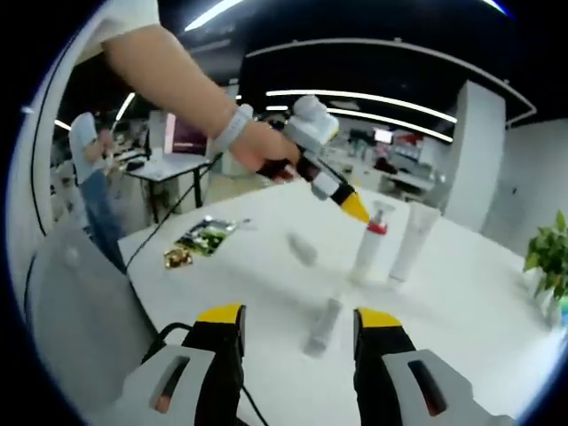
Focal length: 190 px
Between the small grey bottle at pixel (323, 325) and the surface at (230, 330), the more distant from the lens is the small grey bottle at pixel (323, 325).
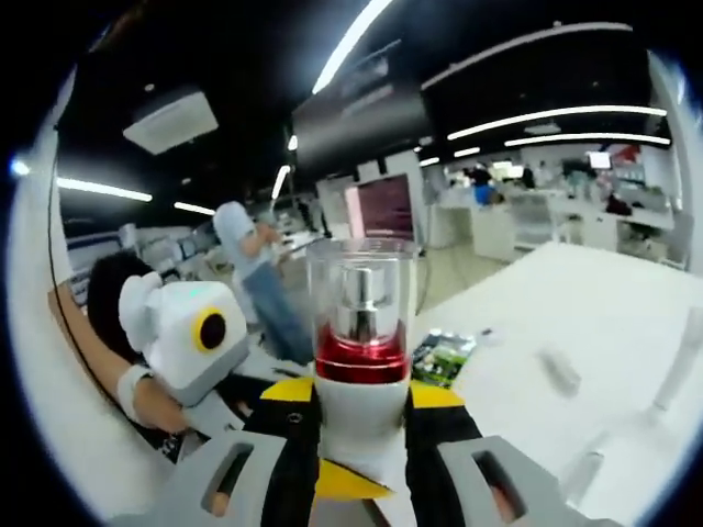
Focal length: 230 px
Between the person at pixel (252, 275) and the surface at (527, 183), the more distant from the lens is the surface at (527, 183).
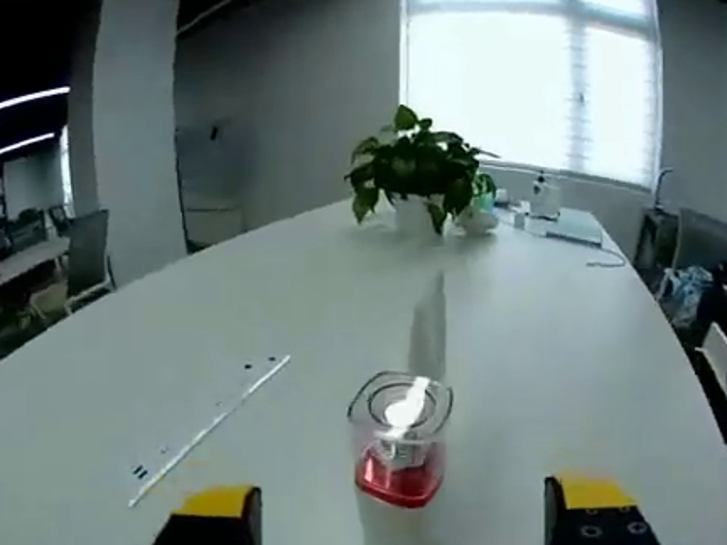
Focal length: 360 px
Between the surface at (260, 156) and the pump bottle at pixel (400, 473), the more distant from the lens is the surface at (260, 156).
